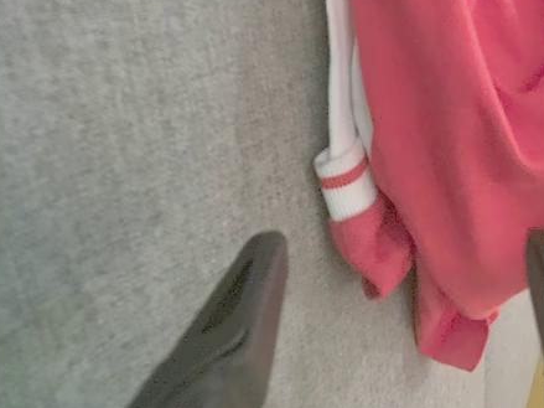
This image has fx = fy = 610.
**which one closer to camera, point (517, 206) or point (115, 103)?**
Depth-wise, of point (517, 206) and point (115, 103), the nearer is point (115, 103).

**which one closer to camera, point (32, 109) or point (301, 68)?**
Depth-wise, of point (32, 109) and point (301, 68), the nearer is point (32, 109).

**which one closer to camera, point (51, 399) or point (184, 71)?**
Depth-wise, of point (51, 399) and point (184, 71), the nearer is point (51, 399).

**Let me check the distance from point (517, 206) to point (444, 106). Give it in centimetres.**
Measured in 3D, the distance from point (517, 206) to point (444, 106) is 3.9 cm.

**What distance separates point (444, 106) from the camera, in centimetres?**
From the lens, point (444, 106) is about 16.6 cm away.

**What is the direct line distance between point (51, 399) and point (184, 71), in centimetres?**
Going straight from point (51, 399) to point (184, 71) covers 7.3 cm.

